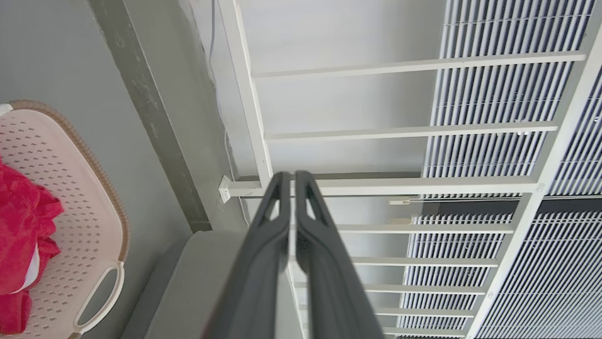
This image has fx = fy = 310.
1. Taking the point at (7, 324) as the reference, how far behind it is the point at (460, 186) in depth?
58 centimetres
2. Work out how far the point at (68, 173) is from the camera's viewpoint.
41 centimetres
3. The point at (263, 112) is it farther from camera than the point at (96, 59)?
yes
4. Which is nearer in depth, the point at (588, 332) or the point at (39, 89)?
the point at (39, 89)
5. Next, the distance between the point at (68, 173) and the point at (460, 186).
95 centimetres
